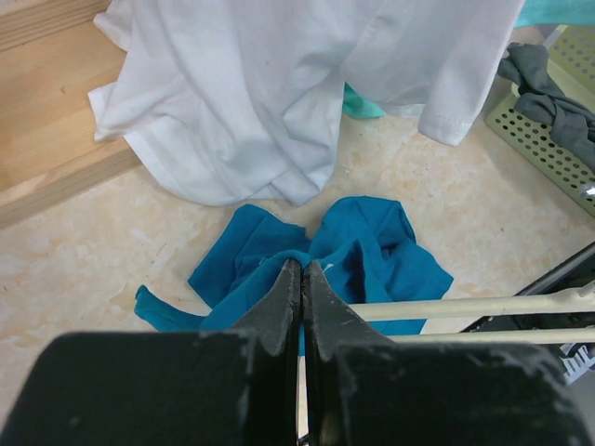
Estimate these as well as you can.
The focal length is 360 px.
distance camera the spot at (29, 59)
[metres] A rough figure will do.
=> around 0.48 m
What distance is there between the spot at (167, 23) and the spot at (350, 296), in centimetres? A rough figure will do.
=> around 35 cm
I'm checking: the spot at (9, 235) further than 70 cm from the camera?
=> nope
